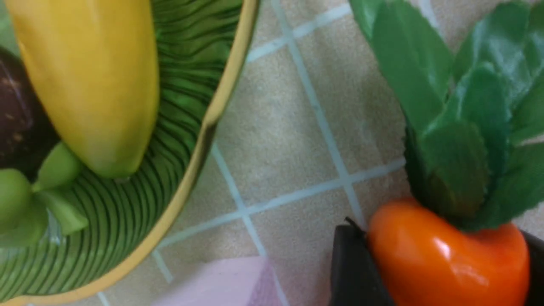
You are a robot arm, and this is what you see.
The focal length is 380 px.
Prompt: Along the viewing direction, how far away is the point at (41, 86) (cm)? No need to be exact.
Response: 11 cm

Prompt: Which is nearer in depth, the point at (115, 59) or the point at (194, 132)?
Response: the point at (115, 59)

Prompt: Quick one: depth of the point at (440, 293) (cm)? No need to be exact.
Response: 8 cm

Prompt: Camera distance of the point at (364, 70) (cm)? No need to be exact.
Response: 12 cm

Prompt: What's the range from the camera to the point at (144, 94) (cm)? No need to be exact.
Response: 11 cm

